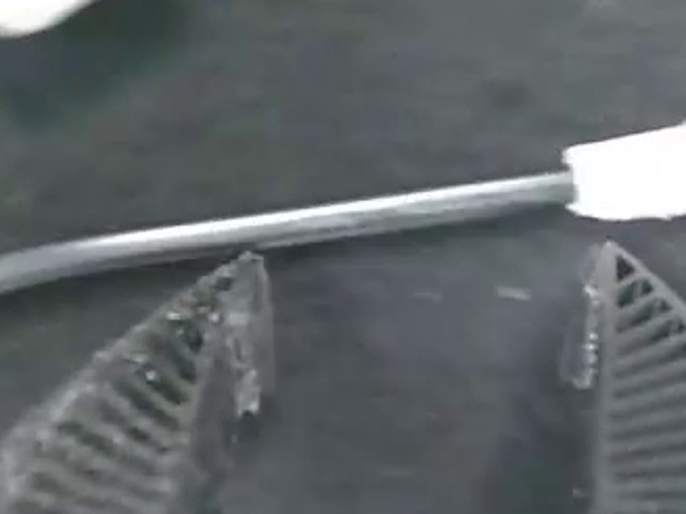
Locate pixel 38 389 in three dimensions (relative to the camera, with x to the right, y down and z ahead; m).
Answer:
(-0.041, 0.018, 0.132)

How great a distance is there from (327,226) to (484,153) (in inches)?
0.93

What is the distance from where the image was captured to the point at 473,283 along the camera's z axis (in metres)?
0.13

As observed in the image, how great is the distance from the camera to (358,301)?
13.2cm

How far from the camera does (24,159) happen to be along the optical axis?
125 millimetres

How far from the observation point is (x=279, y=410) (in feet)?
0.44

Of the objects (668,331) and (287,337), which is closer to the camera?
(668,331)

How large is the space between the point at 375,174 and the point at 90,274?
0.133 ft

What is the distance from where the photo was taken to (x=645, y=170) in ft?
0.43

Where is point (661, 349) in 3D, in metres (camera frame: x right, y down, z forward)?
(0.035, 0.010, 0.107)

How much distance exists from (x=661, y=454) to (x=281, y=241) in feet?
0.19

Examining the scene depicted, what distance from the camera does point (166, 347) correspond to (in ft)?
0.36

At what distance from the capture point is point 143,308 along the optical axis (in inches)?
5.13

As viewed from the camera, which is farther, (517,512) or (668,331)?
(517,512)

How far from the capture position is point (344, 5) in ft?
0.40

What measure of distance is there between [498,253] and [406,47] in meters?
0.03

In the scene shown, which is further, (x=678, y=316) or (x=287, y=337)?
(x=287, y=337)

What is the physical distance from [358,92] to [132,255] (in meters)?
0.04

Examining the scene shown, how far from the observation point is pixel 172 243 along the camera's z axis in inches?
5.06

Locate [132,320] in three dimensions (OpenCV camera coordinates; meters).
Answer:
(-0.028, 0.009, 0.131)
